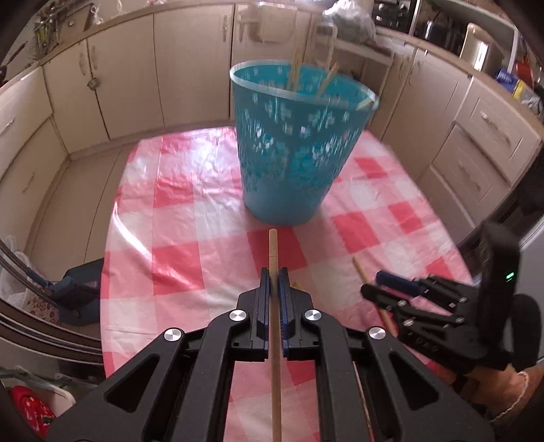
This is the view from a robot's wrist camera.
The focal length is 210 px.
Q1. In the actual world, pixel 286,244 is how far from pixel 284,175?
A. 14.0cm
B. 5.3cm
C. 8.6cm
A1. C. 8.6cm

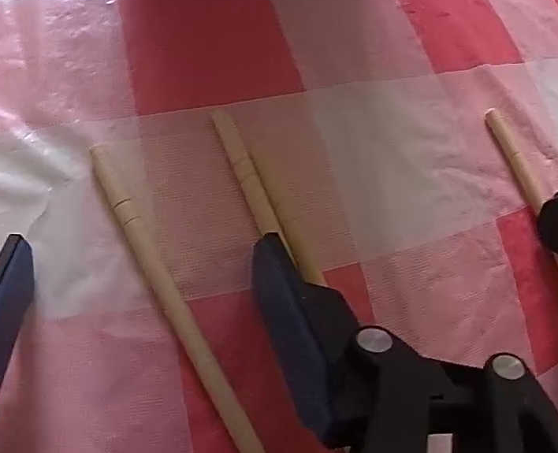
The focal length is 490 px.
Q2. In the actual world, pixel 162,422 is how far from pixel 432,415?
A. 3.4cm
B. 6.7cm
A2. B. 6.7cm

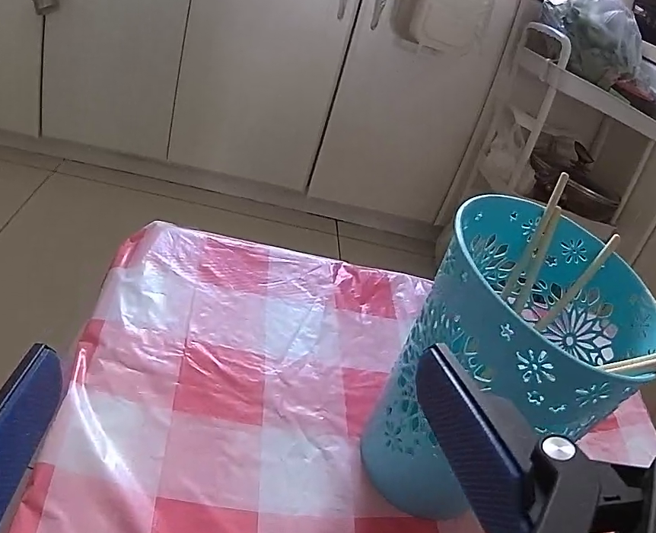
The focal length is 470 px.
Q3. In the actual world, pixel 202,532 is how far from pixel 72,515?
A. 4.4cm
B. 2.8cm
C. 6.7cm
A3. C. 6.7cm

